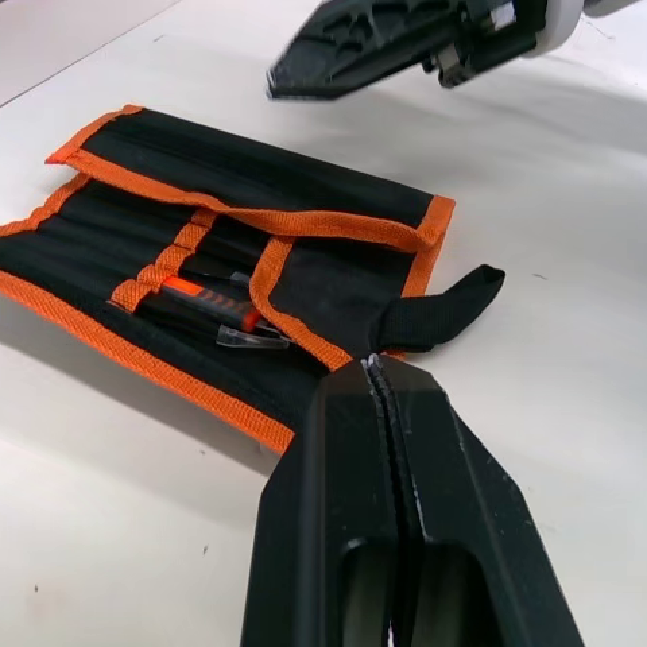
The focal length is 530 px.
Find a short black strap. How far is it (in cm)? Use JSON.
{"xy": [415, 324], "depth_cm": 18.7}
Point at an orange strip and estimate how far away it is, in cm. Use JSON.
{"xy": [138, 289], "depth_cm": 19.0}
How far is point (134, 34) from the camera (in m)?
0.34
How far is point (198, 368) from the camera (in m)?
0.17
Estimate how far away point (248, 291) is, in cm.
19.4
